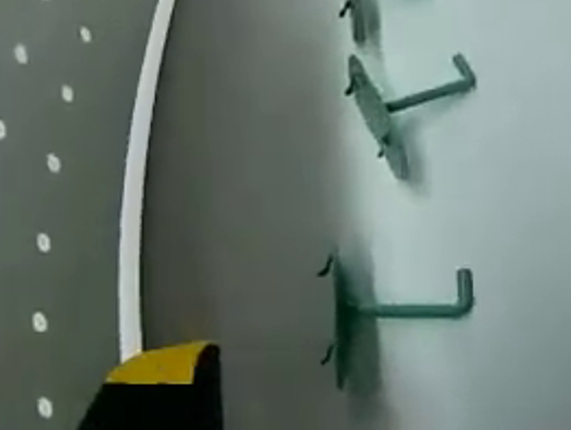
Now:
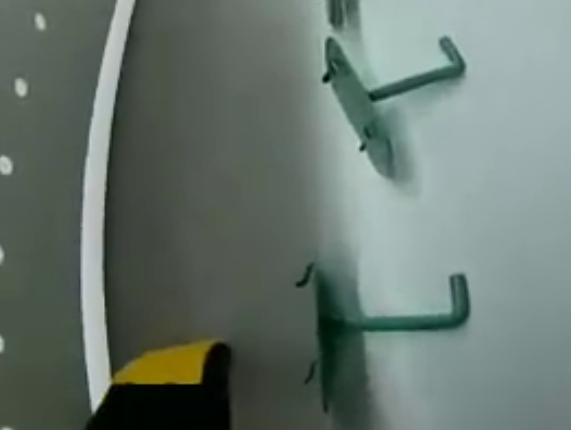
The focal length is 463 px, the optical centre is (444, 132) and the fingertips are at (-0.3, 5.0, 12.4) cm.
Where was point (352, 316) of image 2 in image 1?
[366, 303]
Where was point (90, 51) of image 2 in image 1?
[130, 64]
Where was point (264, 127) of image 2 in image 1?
[292, 136]
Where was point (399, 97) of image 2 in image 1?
[415, 108]
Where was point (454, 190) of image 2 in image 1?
[464, 193]
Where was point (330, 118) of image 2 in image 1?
[352, 129]
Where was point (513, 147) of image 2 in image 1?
[518, 154]
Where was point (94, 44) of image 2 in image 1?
[134, 58]
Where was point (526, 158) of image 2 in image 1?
[530, 164]
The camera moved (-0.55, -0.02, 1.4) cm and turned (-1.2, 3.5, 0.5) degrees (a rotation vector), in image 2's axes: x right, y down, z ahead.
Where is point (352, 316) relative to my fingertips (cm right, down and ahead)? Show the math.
Match in image 1: (366, 303)
Lens distortion: too large to triangulate
Depth ≈ 12.2 cm
Right of the camera ≈ -2.6 cm
Down from the camera ≈ 5.2 cm
From the fingertips = (right, down, depth) - fingertips = (-2.6, 5.2, 12.2) - (-0.3, 5.0, 12.4) = (-2.3, 0.2, -0.2) cm
Between the fingers? maybe
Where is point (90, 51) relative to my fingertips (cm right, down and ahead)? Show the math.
Match in image 1: (130, 64)
Lens distortion: too large to triangulate
Depth ≈ 13.7 cm
Right of the camera ≈ -13.6 cm
Down from the camera ≈ -3.1 cm
From the fingertips = (right, down, depth) - fingertips = (-13.6, -3.1, 13.7) - (-0.3, 5.0, 12.4) = (-13.3, -8.1, 1.3) cm
Between the fingers? no
